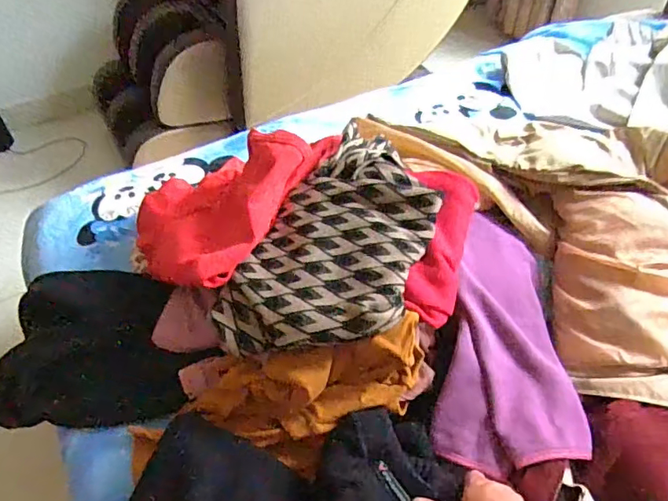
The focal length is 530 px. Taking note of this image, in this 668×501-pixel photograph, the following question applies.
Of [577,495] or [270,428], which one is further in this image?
[270,428]

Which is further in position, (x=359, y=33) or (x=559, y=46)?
(x=359, y=33)

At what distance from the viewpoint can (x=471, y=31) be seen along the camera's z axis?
7.000 feet

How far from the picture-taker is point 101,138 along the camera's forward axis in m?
1.94

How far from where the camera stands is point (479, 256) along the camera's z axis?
674 millimetres

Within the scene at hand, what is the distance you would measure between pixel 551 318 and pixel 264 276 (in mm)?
379

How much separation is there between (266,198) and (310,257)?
0.333 ft

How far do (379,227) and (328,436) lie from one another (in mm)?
243

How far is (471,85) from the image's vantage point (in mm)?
1087

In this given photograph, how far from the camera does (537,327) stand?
662 millimetres

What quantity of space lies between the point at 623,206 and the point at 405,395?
376mm

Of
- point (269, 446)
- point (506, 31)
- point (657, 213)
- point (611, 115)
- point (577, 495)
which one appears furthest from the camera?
point (506, 31)

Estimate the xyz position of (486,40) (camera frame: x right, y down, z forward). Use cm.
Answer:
(60.3, -83.3, 209.2)

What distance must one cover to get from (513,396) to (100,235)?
66.2 centimetres

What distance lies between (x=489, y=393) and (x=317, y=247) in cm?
25.6

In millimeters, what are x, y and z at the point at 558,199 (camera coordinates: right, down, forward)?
(304, -69, 715)

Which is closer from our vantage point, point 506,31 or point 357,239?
point 357,239

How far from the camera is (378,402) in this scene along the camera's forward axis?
0.60m

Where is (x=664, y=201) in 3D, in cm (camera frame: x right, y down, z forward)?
(42.8, -6.4, 68.3)

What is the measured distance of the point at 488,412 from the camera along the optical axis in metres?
0.59

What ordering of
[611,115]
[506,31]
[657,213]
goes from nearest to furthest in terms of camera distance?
[657,213] → [611,115] → [506,31]

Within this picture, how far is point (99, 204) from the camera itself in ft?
2.93

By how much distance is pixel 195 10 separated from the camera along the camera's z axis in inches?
57.03
